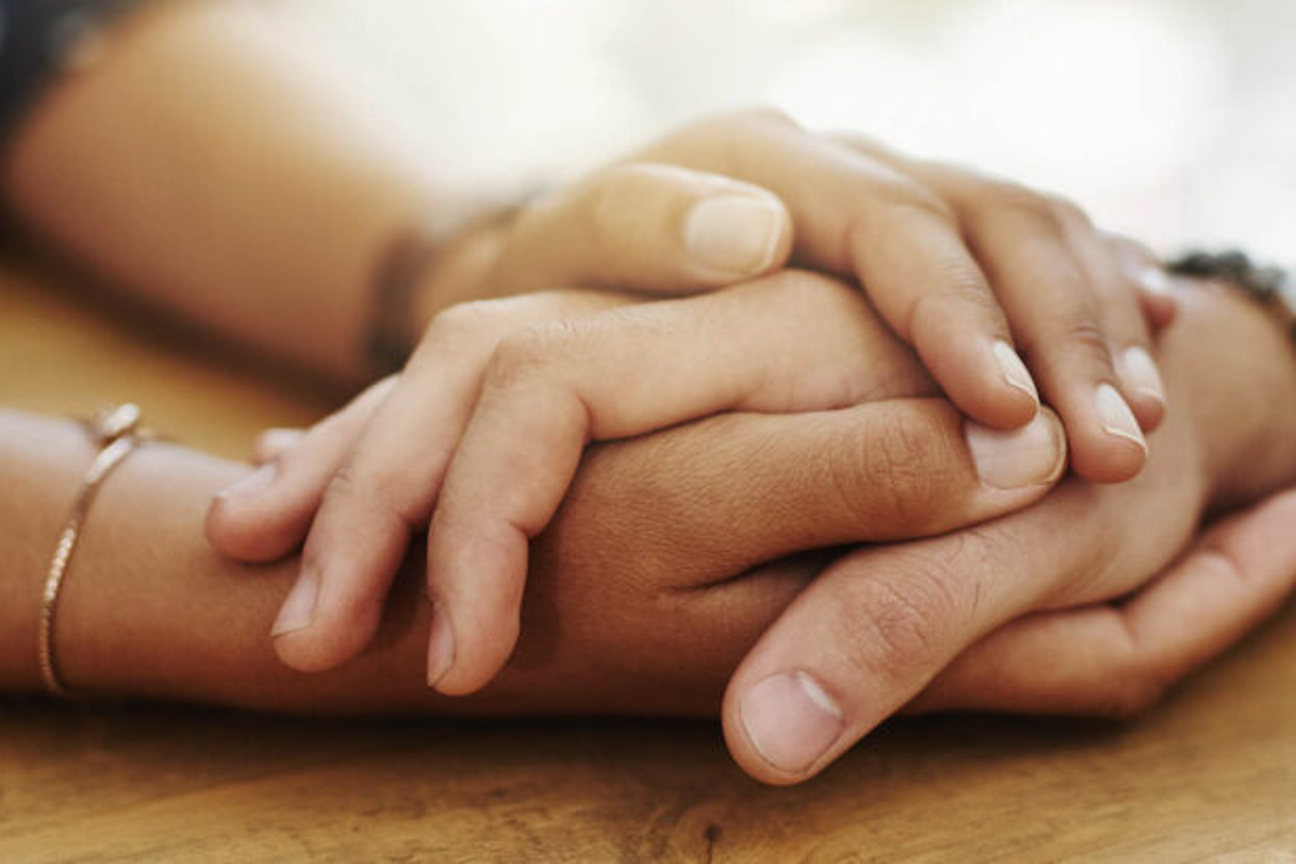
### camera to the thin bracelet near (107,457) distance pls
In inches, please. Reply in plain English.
In this image, the depth of the thin bracelet near (107,457) is roughly 10.6 in.

